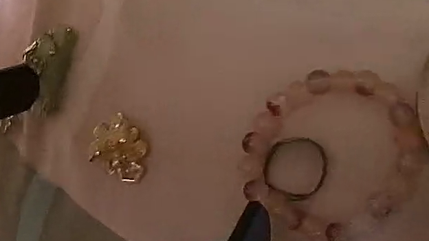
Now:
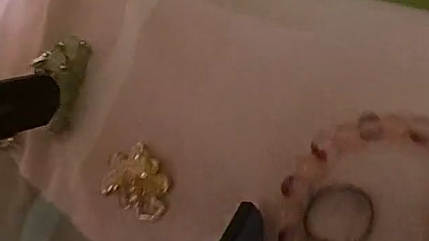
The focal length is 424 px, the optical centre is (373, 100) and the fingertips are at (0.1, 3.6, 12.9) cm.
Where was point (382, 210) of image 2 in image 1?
[333, 159]
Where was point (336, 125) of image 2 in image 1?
[289, 82]
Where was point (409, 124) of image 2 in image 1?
[355, 78]
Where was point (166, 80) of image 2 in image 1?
[141, 56]
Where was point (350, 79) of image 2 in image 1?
[302, 41]
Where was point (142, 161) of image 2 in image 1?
[122, 129]
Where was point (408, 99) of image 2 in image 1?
[355, 55]
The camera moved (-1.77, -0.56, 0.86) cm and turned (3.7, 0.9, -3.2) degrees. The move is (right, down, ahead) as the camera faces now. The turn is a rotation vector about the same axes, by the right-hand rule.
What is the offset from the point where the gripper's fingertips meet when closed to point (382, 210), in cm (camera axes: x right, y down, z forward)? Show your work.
In image 1: (333, 159)
Lens distortion: small
Corrected for the turn = (333, 159) rotated by (-3.7, -0.9, 3.2) degrees = (322, 185)
Disparity in x = 322 - 382 = -60 px
Pixels from centre = 322 - 373 = -51 px
Depth = (focal length * move right - pixels from centre * move ahead) / disparity = (424 * (-1.77) - (-51) * 0.86) / (-60) = (-750.48 - (-43.86)) / (-60) = -706.62 / (-60) = 11.8 cm
Right of the camera = (x - centre x) * depth / focal length = (382 - 373) * 11.8 / 424 = 0.3 cm
Down from the camera = (y - centre y) * depth / focal length = (210 - 100) * 11.8 / 424 = 3.1 cm
From the fingertips = (right, down, depth) - fingertips = (0.3, 3.1, 11.8) - (0.1, 3.6, 12.9) = (0.2, -0.5, -1.1) cm
Would the fingertips close on that exact spot? yes
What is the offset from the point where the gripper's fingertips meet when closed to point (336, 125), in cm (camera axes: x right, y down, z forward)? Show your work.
In image 1: (289, 82)
Lens distortion: small
Corrected for the turn = (289, 82) rotated by (-3.7, -0.9, 3.2) degrees = (283, 105)
Disparity in x = 283 - 336 = -53 px
Pixels from centre = 283 - 373 = -90 px
Depth = (focal length * move right - pixels from centre * move ahead) / disparity = (424 * (-1.77) - (-90) * 0.86) / (-53) = (-750.48 - (-77.4)) / (-53) = -673.08 / (-53) = 12.7 cm
Right of the camera = (x - centre x) * depth / focal length = (336 - 373) * 12.7 / 424 = -1.1 cm
Down from the camera = (y - centre y) * depth / focal length = (125 - 100) * 12.7 / 424 = 0.7 cm
From the fingertips = (right, down, depth) - fingertips = (-1.1, 0.7, 12.7) - (0.1, 3.6, 12.9) = (-1.2, -2.9, -0.2) cm
Would the fingertips close on that exact spot? no
